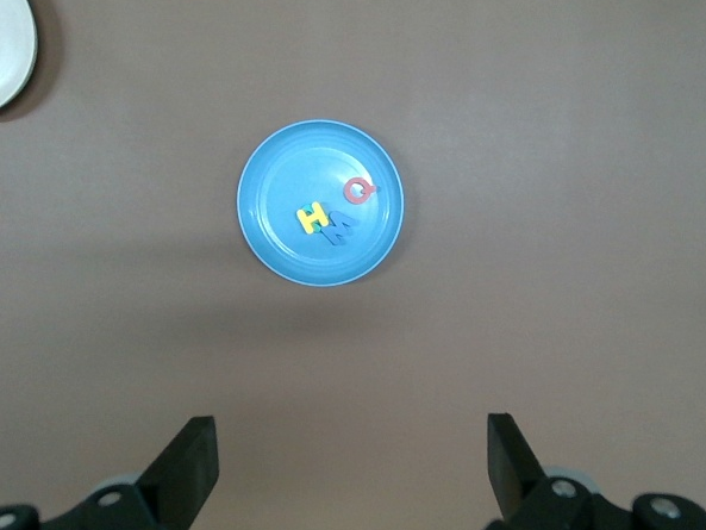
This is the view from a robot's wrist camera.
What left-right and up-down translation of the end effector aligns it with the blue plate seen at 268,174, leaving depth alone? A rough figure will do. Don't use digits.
five inches to the left, four inches up
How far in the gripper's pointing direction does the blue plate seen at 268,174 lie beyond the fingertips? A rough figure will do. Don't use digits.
sixteen inches
